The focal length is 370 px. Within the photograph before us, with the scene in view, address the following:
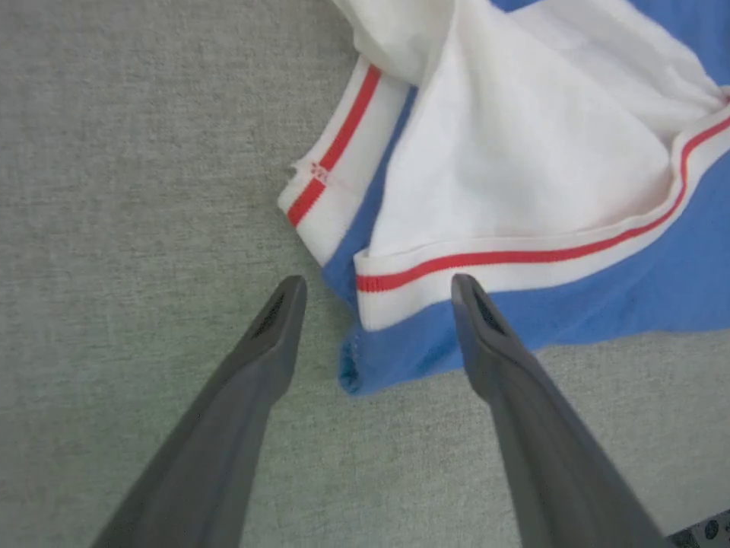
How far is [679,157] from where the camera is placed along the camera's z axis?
0.131 meters

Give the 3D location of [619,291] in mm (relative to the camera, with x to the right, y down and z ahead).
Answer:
(94, 6, 136)

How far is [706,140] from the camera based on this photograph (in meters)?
0.134

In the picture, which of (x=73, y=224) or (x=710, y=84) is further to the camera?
(x=710, y=84)

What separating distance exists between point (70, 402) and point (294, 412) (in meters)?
0.063

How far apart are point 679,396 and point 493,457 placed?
89 millimetres

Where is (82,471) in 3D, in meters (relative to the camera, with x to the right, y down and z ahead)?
(-0.082, 0.057, 0.106)

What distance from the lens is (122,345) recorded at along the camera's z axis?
0.105 metres

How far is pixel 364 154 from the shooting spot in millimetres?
114

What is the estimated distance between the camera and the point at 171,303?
107mm

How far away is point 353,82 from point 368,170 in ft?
0.091

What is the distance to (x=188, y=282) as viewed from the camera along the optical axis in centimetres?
10.7

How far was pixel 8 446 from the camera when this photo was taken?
10.1 centimetres

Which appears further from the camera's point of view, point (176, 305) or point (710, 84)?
point (710, 84)

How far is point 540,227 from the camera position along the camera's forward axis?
4.96 inches

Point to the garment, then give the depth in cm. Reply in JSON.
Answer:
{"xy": [563, 190], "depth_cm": 12.4}

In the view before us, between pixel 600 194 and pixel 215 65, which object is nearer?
pixel 215 65

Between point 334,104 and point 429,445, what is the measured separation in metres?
0.116
